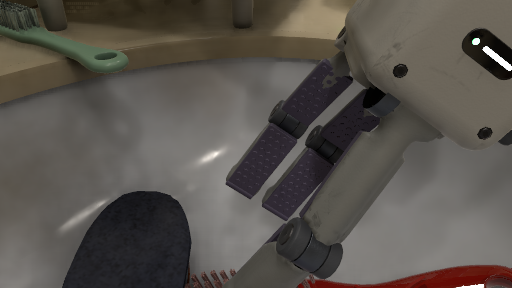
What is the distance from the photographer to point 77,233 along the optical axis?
0.273m

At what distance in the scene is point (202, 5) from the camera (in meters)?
0.366

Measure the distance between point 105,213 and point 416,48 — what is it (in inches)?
7.99

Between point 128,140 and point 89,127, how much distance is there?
0.029m

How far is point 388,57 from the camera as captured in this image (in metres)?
0.117

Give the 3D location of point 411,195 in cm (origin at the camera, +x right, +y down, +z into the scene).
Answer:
(10.2, 3.4, 26.3)

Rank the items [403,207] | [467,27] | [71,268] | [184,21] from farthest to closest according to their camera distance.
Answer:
[184,21] → [403,207] → [71,268] → [467,27]

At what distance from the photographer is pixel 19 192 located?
0.258m

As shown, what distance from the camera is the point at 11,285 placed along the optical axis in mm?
244

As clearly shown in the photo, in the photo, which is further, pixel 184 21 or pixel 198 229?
pixel 184 21

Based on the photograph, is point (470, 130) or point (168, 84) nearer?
point (470, 130)

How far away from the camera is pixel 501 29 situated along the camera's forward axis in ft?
0.357

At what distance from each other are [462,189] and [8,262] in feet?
0.930

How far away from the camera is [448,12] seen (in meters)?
0.108

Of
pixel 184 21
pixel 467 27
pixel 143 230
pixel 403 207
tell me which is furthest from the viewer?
pixel 184 21

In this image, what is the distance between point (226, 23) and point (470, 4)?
0.234m

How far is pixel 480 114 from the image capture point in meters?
0.120

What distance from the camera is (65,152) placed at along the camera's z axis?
276mm

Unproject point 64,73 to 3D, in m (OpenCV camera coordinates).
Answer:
(-0.125, -0.046, 0.262)

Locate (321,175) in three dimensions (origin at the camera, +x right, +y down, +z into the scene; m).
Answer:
(0.037, 0.018, 0.227)

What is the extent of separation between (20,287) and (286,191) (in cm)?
17.4

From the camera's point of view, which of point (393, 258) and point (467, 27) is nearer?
point (467, 27)

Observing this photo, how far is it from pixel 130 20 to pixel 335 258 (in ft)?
0.880
